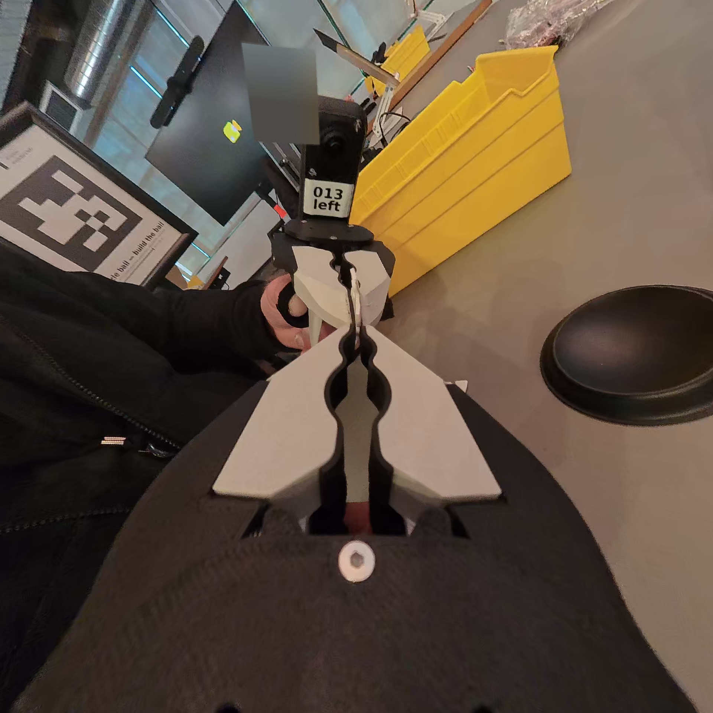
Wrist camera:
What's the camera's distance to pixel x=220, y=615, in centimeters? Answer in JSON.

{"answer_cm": 4}

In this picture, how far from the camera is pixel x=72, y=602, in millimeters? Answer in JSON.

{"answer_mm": 187}

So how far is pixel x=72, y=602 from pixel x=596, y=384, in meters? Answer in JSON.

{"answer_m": 0.34}

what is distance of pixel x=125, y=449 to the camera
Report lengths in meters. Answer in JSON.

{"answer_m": 0.25}

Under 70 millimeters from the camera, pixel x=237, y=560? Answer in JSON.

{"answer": true}

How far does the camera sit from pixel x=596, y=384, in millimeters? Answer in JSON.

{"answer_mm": 160}

